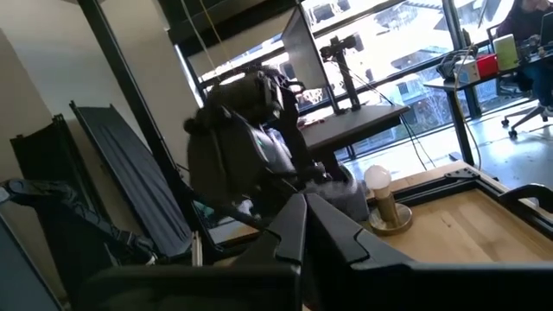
[INFO] far object the surface at x=431, y=40 vs the surface at x=209, y=172: the surface at x=431, y=40
[INFO] estimated depth of the surface at x=152, y=180: 3.09 m
[INFO] lens-to-surface at x=33, y=169 distance: 2.56 m
[INFO] camera-to-surface at x=367, y=127 distance: 1.09 m
[INFO] spatial distance the surface at x=367, y=127 to the surface at x=152, y=180: 2.70 m
